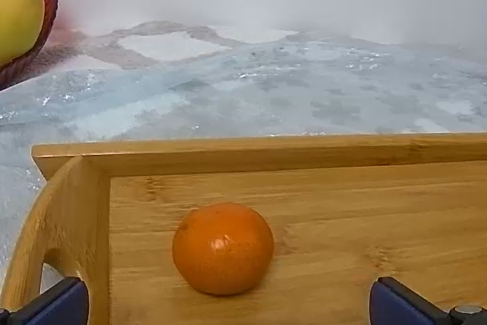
Operator: Before the grasp: does the small orange at (221, 246) fit within a 80 mm grip aperture? Reply YES or NO.
Robot: YES
Operator: What's the as-the-crow-flies distance from the wooden tray at (442, 213) to the small orange at (221, 246)? [mm]
Robot: about 144 mm
Operator: Which of these is closer to the viewer: the wooden tray or the small orange at (221, 246)?
Robot: the small orange
